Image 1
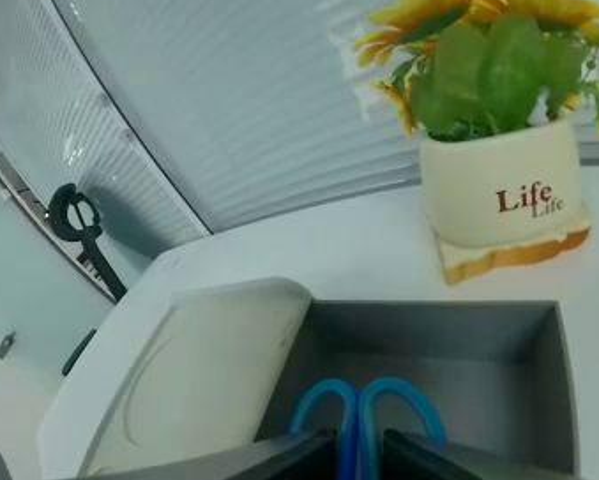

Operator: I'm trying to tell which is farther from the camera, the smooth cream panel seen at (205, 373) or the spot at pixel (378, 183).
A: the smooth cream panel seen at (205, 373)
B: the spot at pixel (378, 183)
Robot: B
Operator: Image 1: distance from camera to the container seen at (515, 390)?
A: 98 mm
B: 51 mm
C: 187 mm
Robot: A
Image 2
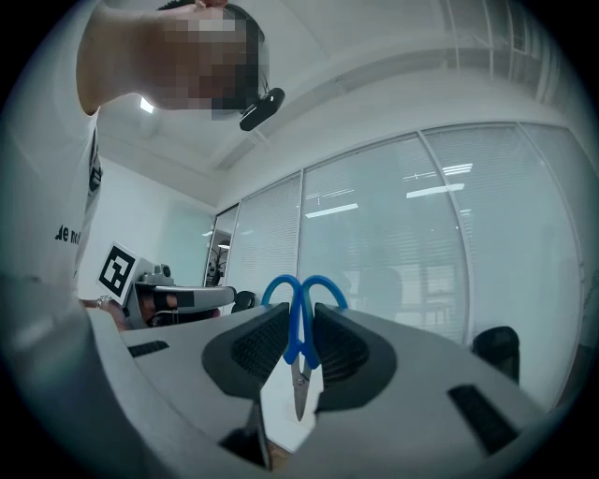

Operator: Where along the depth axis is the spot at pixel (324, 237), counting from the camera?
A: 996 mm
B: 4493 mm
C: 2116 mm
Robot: A
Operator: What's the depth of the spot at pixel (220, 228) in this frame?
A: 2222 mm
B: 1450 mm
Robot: A
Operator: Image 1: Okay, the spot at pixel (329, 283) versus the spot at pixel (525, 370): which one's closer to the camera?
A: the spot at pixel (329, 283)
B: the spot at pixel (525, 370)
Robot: B
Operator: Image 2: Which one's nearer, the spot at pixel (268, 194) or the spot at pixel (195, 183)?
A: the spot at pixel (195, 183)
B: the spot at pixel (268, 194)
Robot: B
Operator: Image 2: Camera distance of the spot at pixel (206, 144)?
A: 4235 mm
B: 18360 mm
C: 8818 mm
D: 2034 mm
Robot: D
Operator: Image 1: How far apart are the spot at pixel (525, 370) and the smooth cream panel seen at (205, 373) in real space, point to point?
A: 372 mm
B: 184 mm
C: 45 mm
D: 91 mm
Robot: B
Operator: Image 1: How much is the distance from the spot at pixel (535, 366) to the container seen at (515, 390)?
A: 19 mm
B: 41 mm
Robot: A
